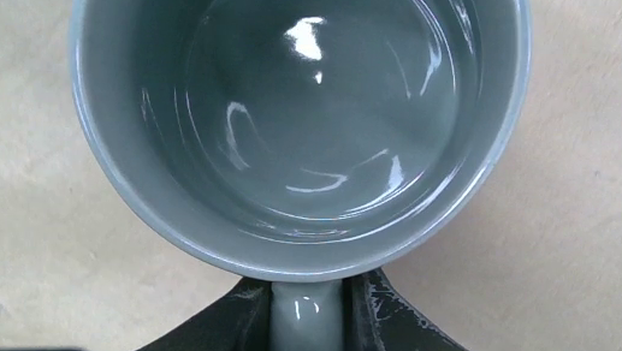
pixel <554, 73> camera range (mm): 234
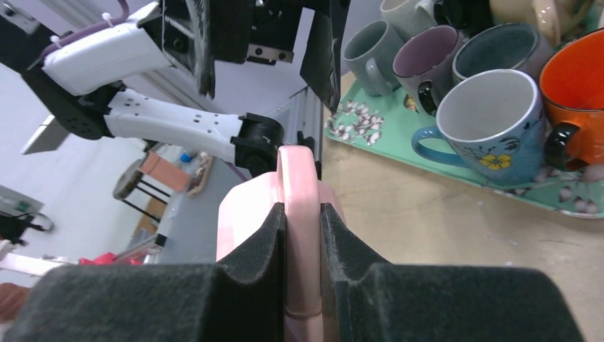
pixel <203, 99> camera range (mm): 795
